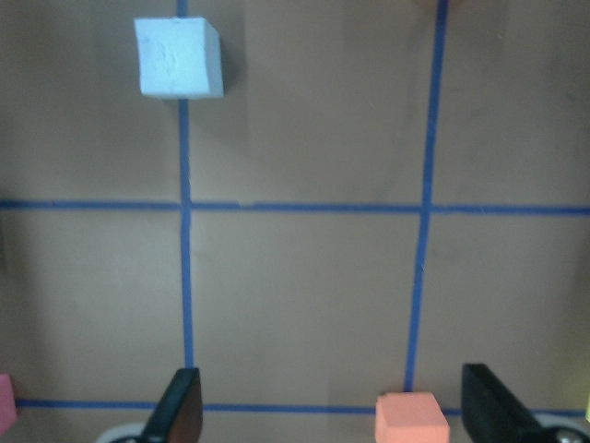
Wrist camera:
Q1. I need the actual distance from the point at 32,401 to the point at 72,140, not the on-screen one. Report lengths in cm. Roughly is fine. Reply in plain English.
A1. The Euclidean distance from the point at 32,401 to the point at 72,140 measures 31 cm.

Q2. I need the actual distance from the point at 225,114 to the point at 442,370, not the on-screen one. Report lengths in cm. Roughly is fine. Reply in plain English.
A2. The Euclidean distance from the point at 225,114 to the point at 442,370 measures 36 cm.

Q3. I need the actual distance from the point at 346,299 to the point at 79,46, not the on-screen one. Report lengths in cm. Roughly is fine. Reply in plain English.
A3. The Euclidean distance from the point at 346,299 to the point at 79,46 measures 36 cm.

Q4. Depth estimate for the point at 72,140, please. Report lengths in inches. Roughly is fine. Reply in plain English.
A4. The camera sees the point at 72,140 at a depth of 17 in.

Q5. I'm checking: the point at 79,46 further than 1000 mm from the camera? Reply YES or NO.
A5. NO

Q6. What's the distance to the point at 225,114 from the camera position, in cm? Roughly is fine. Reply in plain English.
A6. The point at 225,114 lies at roughly 42 cm from the camera.

